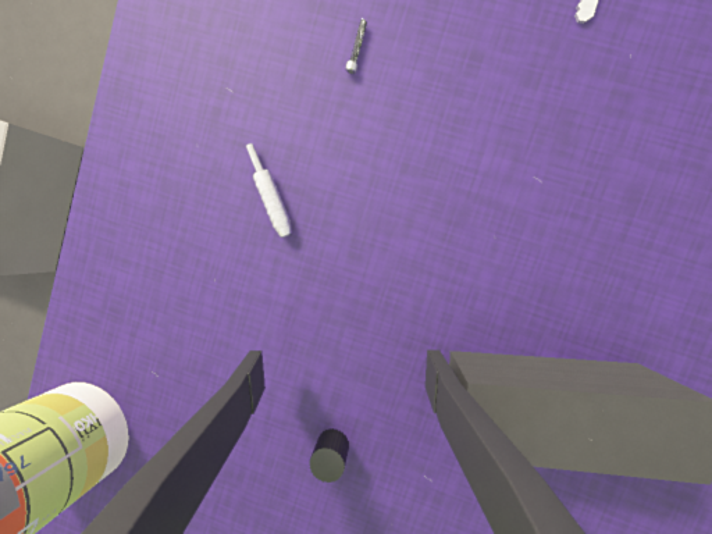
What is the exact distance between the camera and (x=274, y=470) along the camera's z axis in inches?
7.91

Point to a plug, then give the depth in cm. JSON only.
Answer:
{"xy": [270, 196], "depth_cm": 18.0}

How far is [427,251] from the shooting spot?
0.596 ft

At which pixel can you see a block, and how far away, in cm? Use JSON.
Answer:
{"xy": [593, 415], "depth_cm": 13.5}

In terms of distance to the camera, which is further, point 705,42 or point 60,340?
point 60,340

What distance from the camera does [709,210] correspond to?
0.164 m

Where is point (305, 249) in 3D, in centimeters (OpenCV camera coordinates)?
(-3.0, -1.0, 19.0)

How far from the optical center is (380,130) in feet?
0.592

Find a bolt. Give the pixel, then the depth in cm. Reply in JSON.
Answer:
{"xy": [356, 47], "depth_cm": 17.4}

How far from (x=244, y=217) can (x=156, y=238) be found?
5.9 cm

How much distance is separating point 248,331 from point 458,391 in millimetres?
126

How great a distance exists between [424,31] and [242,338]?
8.02 inches

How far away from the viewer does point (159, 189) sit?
0.649ft

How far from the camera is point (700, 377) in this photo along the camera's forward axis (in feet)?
0.557

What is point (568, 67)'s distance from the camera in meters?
0.168

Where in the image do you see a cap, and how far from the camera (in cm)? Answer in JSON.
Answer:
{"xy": [330, 455], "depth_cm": 17.6}

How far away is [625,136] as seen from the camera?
0.547 ft

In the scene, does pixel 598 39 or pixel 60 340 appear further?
pixel 60 340

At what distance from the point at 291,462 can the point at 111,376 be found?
129 mm

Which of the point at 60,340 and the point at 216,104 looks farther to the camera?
the point at 60,340

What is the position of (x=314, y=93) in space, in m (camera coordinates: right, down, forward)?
(-0.023, -0.099, 0.183)
